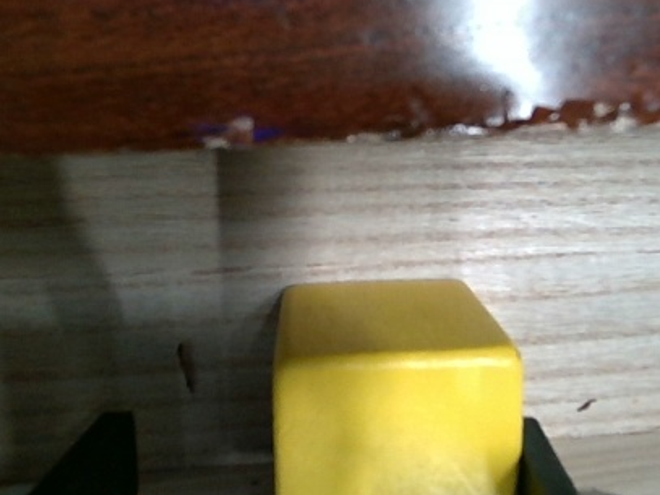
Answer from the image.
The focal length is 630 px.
estimated depth of pixel (x=333, y=297) = 15 cm
the block near (x=396, y=427) observed depth = 13 cm
which farther pixel (x=114, y=107) or pixel (x=500, y=151) = pixel (x=500, y=151)
